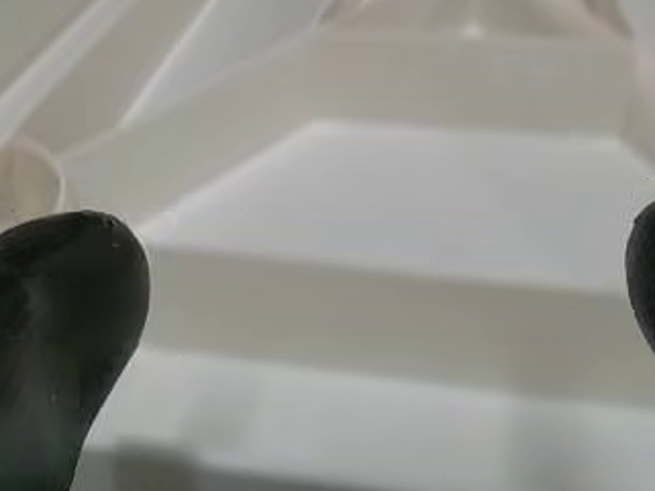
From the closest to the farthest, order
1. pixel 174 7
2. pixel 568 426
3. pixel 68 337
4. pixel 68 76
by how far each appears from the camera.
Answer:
1. pixel 68 337
2. pixel 568 426
3. pixel 68 76
4. pixel 174 7

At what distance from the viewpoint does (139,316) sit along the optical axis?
0.102 metres

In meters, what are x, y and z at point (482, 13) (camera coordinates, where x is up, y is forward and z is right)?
(0.083, 0.288, 0.055)

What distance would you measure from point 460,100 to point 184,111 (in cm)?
8.3

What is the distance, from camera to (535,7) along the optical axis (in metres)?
0.272

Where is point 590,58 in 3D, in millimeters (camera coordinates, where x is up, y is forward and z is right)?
(55, 240, 78)

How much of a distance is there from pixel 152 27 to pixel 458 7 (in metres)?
0.107

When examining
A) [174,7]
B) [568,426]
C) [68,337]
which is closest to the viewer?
[68,337]

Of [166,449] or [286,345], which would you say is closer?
[166,449]

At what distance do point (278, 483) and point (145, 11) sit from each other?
184mm

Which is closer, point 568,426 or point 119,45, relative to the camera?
point 568,426

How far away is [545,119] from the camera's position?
0.794 feet

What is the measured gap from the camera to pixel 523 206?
0.704 ft

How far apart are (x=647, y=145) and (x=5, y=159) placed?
17.1 cm

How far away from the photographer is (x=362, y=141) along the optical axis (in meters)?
0.241

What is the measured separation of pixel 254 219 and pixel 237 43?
0.101 meters

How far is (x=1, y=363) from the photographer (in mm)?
68

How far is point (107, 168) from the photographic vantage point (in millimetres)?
204

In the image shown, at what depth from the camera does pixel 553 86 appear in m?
0.242

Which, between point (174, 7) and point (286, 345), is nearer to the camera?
point (286, 345)

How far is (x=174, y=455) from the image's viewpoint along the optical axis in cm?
12.7

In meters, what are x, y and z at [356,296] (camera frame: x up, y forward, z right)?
(-0.010, 0.157, 0.005)

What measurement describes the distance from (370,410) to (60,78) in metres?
0.122
